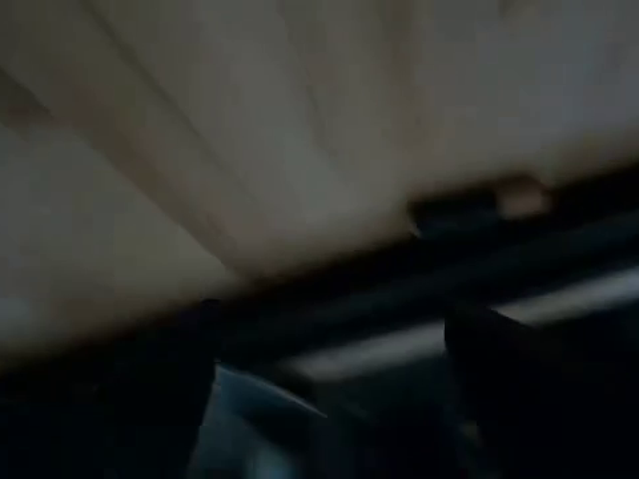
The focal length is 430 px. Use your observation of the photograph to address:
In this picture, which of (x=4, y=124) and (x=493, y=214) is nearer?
(x=4, y=124)

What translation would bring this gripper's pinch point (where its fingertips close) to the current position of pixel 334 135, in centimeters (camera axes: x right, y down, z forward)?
(0.2, -5.2, 2.6)

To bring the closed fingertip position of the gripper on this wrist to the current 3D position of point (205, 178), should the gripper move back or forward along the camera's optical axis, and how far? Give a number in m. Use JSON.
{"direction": "forward", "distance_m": 0.029}

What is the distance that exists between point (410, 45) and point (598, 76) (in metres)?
0.066

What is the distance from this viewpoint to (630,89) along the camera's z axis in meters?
0.147

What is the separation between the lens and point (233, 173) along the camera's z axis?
140 mm

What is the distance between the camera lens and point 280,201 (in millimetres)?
156

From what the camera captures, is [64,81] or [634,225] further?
[634,225]

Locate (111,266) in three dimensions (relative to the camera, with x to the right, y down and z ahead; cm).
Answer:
(-8.4, 1.1, 16.7)

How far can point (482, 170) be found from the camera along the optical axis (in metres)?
0.166

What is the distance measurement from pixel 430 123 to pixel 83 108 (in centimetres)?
10.2

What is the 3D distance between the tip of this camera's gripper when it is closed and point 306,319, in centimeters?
10.1

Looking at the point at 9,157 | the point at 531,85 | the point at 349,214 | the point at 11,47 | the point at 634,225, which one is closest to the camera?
the point at 11,47

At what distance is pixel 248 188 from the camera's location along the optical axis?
0.146 metres

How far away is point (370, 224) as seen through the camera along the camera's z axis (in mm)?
180

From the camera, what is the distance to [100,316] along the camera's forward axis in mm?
197

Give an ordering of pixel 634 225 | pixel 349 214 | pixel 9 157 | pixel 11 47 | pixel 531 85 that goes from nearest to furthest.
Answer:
pixel 11 47 < pixel 9 157 < pixel 531 85 < pixel 349 214 < pixel 634 225

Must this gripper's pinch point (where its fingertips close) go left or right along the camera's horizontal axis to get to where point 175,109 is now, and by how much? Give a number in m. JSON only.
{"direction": "left", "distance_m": 0.042}

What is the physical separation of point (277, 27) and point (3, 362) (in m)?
0.229

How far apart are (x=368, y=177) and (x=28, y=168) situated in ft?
0.355

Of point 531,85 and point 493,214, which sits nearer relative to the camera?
point 531,85

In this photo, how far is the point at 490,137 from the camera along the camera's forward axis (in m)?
0.152

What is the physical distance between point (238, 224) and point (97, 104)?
67 mm

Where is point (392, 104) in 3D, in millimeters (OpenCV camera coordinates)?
(21, -40, 130)

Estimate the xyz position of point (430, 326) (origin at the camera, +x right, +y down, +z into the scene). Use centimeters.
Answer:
(6.5, 5.1, 25.7)

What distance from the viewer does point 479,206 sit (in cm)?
17.6
